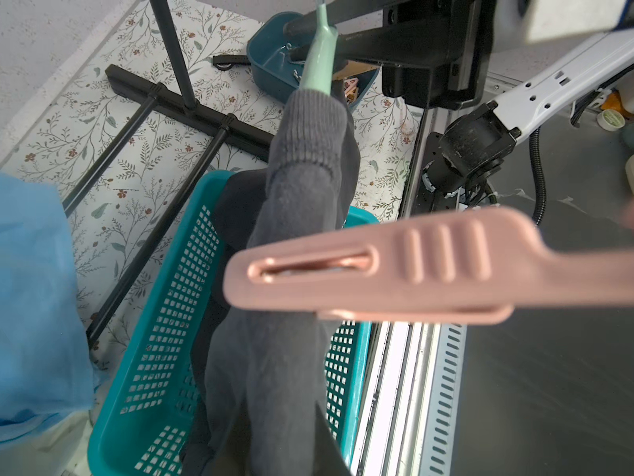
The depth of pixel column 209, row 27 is 572 millimetres.
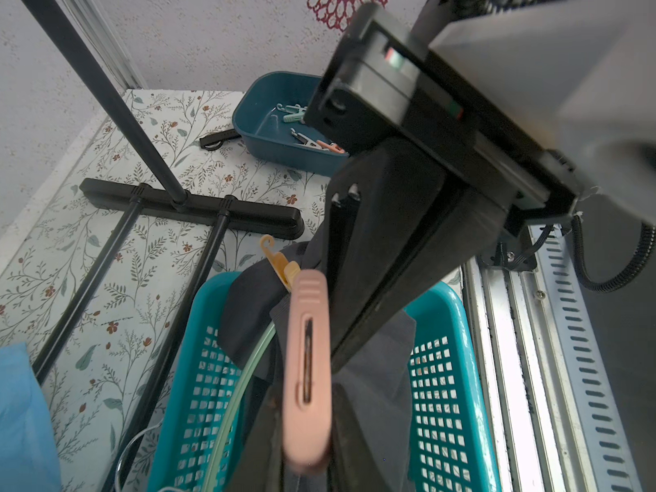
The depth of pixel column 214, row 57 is 600 millimetres.
